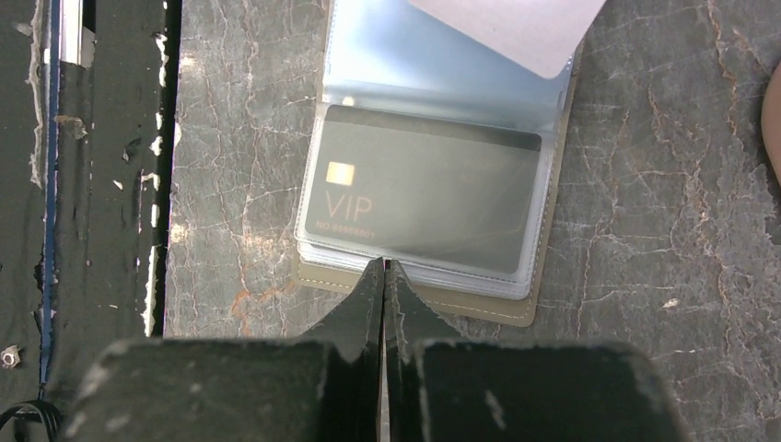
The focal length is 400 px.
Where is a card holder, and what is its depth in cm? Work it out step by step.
Location: (432, 165)
Edges: (314, 127), (557, 167)
Apparent span = √((557 - 314)² + (167 - 127)²) = 246 px
Physical span ≈ 9.8 cm
Distance from the camera = focal length × physical span / apparent span = 400 × 9.8 / 246 = 15.9 cm
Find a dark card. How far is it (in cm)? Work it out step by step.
Location: (421, 189)
Edges: (315, 171), (529, 205)
Apparent span = √((529 - 315)² + (205 - 171)²) = 217 px
Physical span ≈ 8.5 cm
Distance from the camera = focal length × physical span / apparent span = 400 × 8.5 / 217 = 15.7 cm
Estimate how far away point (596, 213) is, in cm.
15.8
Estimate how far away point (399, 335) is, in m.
0.078
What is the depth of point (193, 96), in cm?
18.7
